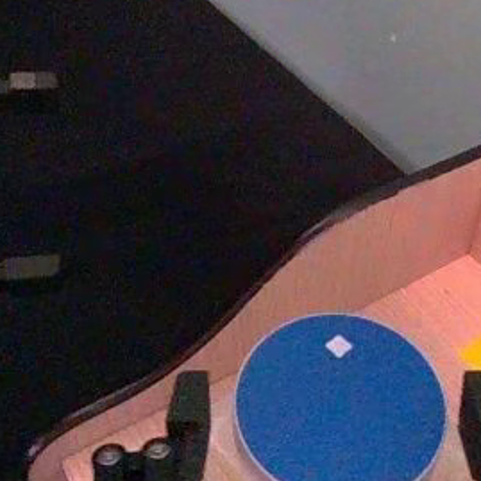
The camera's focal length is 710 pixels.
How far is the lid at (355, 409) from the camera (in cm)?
15.5
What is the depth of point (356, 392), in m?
0.156
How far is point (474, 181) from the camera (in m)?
0.258
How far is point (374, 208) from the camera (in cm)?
23.3
